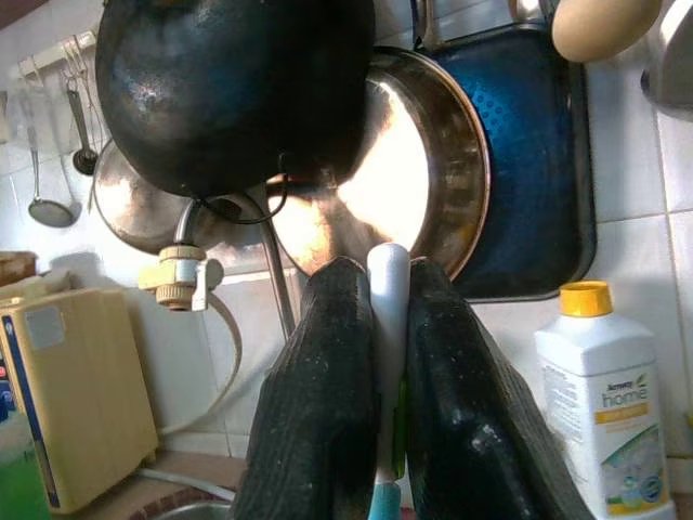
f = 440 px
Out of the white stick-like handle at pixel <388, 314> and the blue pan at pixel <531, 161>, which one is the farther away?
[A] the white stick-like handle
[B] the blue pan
[B]
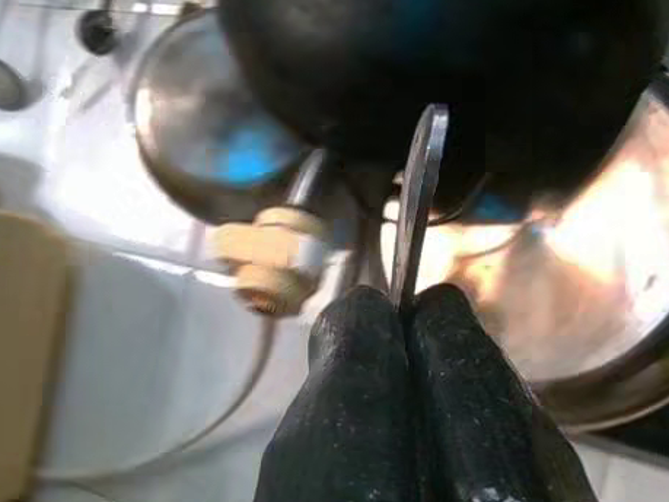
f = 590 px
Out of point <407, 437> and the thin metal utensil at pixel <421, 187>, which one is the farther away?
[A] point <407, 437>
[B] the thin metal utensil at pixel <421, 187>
[B]
